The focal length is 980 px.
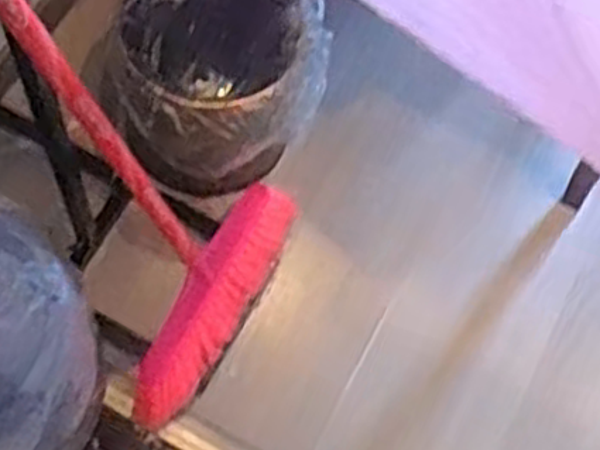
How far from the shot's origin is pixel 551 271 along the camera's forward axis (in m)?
1.264

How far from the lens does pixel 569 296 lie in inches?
49.37

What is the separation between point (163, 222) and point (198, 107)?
136mm

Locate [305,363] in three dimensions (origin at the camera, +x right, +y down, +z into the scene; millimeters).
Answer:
(6, 167, 1205)

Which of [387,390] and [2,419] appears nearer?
[2,419]

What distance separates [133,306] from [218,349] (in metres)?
0.117

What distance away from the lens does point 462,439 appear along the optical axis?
3.937ft

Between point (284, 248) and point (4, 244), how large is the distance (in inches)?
18.43

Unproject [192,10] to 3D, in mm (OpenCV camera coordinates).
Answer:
(-126, -251, 1122)

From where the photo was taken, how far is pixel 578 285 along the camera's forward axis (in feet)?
4.130

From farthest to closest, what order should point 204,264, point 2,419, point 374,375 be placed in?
point 374,375 > point 204,264 > point 2,419

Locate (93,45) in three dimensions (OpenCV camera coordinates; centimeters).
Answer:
(-28.7, -24.9, 132.8)

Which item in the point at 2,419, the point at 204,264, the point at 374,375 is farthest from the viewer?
the point at 374,375

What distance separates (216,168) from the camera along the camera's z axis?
107.2cm

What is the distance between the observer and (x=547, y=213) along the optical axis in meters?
1.278

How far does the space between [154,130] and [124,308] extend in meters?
0.211

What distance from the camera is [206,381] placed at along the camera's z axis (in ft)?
3.841

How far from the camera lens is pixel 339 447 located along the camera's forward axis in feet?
3.865

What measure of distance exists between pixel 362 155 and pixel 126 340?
38.4 cm

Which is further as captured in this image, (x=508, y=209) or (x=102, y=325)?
(x=508, y=209)

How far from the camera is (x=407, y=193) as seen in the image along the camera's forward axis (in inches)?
49.76

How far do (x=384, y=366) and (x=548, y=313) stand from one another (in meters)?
0.217

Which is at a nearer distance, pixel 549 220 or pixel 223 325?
pixel 223 325
